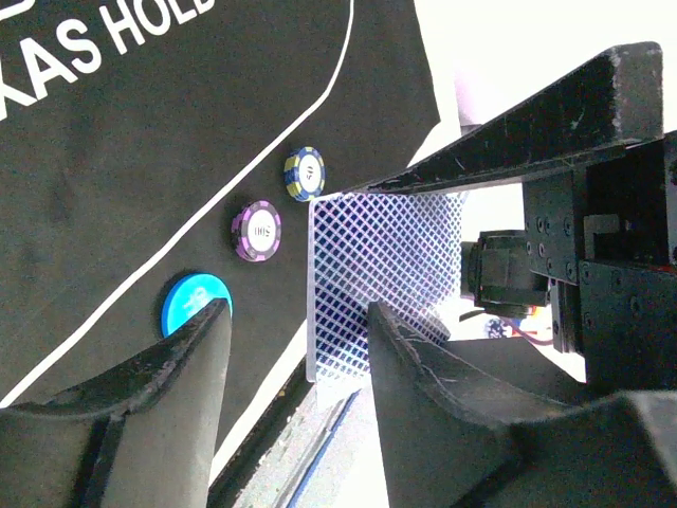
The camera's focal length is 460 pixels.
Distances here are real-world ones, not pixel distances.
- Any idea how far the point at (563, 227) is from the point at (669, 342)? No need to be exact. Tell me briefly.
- ~6cm
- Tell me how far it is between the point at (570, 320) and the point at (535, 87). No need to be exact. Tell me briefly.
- Close to 60cm.
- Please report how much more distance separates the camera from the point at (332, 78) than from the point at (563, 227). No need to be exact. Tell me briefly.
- 22cm.
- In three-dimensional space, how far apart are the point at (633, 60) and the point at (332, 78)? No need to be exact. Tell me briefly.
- It comes to 31cm.
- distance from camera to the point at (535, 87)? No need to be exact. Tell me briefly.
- I'd say 67cm.
